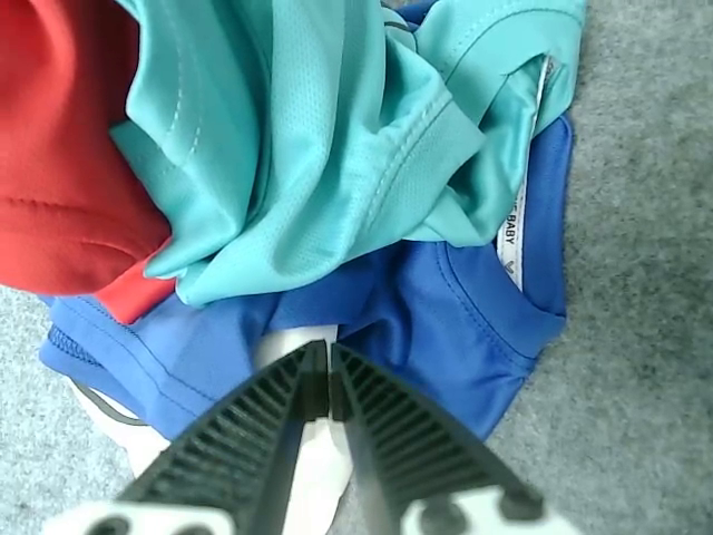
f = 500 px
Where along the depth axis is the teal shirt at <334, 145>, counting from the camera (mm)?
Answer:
Close to 148 mm.
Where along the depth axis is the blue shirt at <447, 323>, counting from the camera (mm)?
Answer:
Close to 218 mm.
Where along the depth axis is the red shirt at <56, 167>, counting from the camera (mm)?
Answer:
Close to 123 mm.
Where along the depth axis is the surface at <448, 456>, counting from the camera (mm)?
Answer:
Close to 90 mm.
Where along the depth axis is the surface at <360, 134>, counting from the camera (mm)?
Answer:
Close to 148 mm.
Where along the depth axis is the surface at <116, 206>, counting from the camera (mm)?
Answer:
Close to 144 mm.
